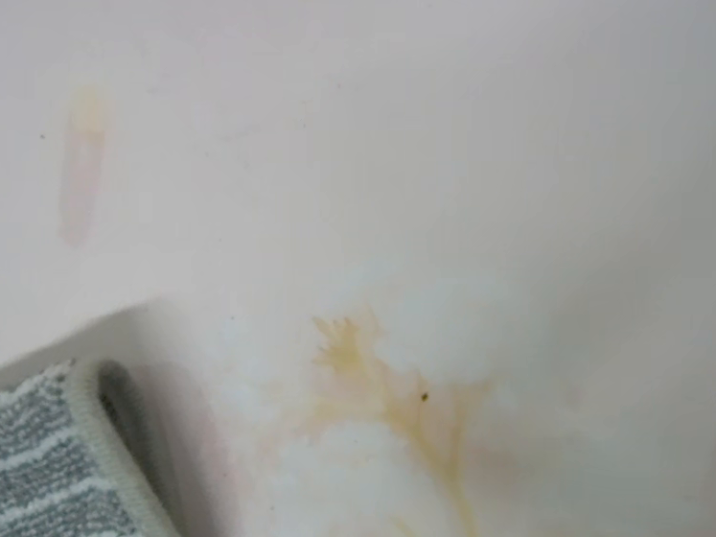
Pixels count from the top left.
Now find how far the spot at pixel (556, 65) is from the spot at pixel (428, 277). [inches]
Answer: Approx. 1.7 in.
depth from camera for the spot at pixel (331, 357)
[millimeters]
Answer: Approx. 138 mm.
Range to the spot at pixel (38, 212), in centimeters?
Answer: Approx. 16.3 cm.
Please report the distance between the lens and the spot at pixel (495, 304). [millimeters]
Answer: Approx. 128 mm.
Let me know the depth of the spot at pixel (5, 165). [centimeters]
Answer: Approx. 16.7 cm.
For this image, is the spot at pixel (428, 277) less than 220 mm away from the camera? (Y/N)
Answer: Y.
